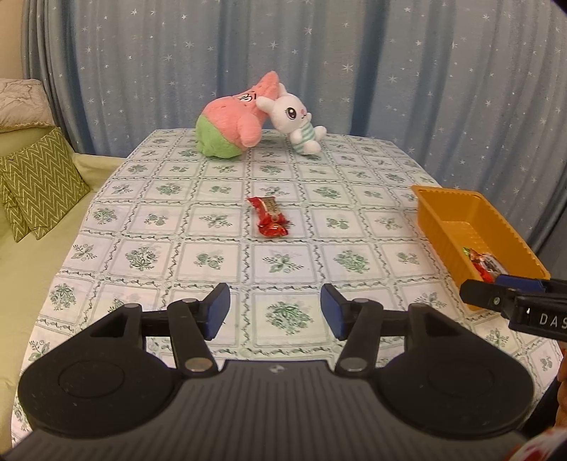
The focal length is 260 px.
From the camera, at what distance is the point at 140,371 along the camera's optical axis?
5.3 cm

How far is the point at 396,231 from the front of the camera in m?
0.45

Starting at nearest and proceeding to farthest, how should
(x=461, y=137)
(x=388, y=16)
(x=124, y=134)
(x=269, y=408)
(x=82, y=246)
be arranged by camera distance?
(x=269, y=408), (x=82, y=246), (x=388, y=16), (x=461, y=137), (x=124, y=134)

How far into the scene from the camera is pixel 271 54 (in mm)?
763

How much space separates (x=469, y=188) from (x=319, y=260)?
0.90 metres

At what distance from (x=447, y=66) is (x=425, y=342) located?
102.9 cm

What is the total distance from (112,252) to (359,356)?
1.293 ft

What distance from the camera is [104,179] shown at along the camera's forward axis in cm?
102.0

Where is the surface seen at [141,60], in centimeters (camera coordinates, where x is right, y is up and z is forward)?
(-53.8, 65.5, 80.6)

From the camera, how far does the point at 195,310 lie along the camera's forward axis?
0.10 meters

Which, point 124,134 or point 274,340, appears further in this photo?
point 124,134

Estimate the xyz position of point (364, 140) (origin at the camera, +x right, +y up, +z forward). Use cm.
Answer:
(29.2, 27.6, 81.2)

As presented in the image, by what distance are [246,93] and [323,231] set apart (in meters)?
0.40

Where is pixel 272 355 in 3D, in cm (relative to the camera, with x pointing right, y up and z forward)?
(-0.4, -14.1, 26.1)

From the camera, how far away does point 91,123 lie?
1.02 m

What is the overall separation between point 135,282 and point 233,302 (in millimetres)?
137

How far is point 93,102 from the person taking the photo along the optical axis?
954 millimetres

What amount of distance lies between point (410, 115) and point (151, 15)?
3.422 ft

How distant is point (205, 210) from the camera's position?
44.7cm

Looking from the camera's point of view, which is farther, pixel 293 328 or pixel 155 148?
pixel 155 148

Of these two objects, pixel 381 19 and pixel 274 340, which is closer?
pixel 274 340

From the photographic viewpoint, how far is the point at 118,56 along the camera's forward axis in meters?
0.81

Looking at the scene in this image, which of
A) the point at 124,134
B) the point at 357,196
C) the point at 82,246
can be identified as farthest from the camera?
the point at 124,134
